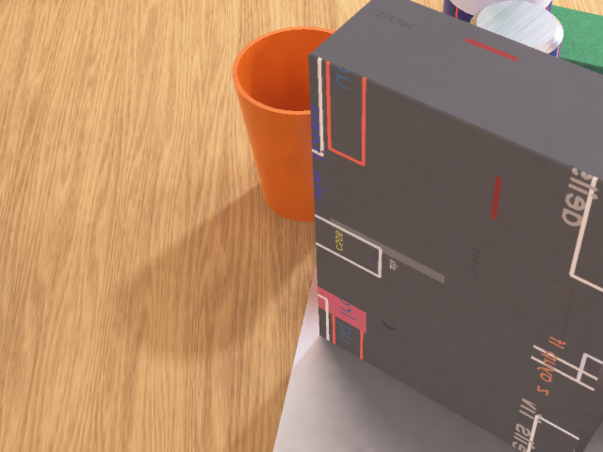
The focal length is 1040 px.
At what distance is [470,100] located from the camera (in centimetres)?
43.1

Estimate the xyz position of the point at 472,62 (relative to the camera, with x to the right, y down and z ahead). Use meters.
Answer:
(0.074, -0.071, 0.447)

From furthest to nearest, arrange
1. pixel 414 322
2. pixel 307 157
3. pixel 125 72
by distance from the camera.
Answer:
pixel 125 72 > pixel 307 157 > pixel 414 322

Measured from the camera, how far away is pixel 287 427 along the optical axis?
22.37 inches

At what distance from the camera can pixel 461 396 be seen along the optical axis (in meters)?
0.56

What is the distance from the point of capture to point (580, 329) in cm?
45.9

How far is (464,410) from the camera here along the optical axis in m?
0.56

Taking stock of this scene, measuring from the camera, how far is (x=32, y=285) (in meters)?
0.65

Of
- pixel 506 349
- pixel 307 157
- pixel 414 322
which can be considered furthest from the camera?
pixel 307 157

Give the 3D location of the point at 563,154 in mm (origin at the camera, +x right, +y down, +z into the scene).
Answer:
(103, -28, 407)

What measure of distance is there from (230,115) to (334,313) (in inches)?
8.62

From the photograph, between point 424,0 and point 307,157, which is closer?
point 307,157

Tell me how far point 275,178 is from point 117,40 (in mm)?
240

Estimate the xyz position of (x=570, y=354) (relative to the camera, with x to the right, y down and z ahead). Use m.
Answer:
(0.123, 0.059, 0.475)

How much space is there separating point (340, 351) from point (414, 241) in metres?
0.13

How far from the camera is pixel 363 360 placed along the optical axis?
596mm

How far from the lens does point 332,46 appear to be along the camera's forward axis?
0.46 metres

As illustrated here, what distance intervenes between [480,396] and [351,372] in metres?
0.08

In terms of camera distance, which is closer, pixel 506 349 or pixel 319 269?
pixel 506 349

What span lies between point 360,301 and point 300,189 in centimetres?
11.2

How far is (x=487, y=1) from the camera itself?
2.035 ft

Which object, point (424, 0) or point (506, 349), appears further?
point (424, 0)

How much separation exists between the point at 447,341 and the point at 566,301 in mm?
91
